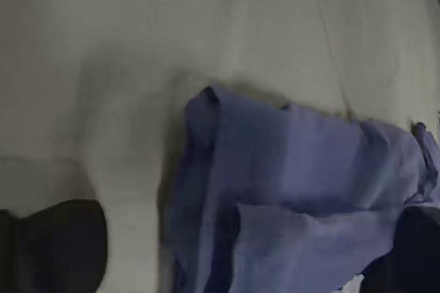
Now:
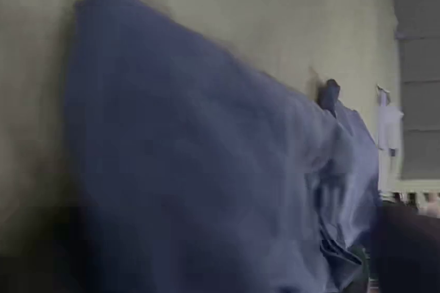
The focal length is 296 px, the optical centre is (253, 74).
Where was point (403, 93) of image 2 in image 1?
out of view
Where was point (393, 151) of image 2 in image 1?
out of view
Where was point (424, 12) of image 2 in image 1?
out of view
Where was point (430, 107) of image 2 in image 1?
out of view
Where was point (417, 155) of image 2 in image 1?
out of view
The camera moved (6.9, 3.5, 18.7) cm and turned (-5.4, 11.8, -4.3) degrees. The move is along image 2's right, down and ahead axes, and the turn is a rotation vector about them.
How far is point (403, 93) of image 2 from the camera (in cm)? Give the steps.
In image 1: out of view, so can't triangulate
Depth by eye ≈ 92.1 cm
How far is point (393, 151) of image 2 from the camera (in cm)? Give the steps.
In image 1: out of view, so can't triangulate
Depth by eye ≈ 82.3 cm
